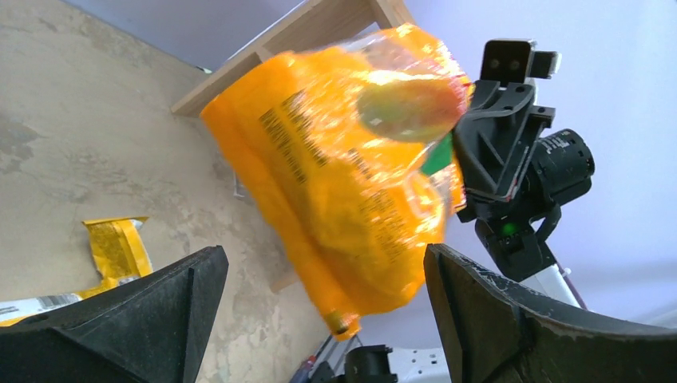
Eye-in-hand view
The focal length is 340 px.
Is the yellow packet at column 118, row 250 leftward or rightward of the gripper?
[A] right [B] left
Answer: B
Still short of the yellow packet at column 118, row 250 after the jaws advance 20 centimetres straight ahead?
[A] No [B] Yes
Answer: A
